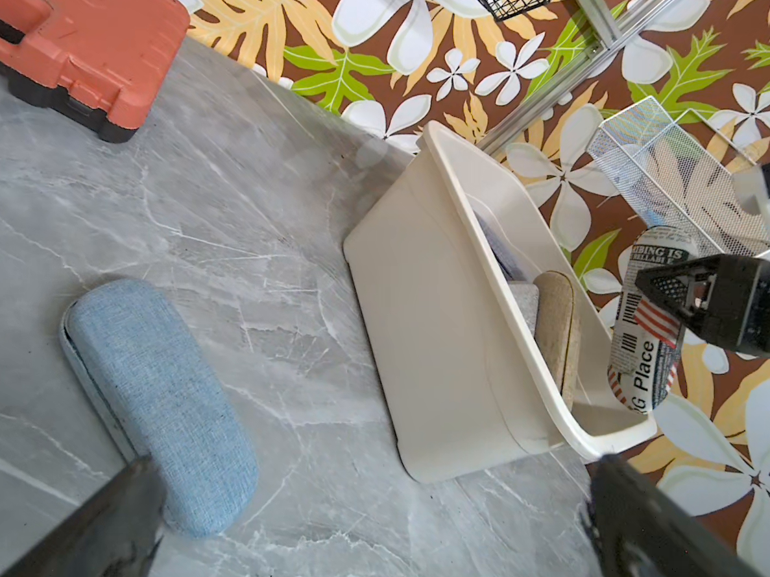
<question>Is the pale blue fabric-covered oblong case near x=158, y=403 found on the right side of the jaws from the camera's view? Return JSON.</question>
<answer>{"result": false}</answer>
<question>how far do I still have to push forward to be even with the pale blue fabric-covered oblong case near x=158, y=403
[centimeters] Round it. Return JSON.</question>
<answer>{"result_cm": 13}</answer>
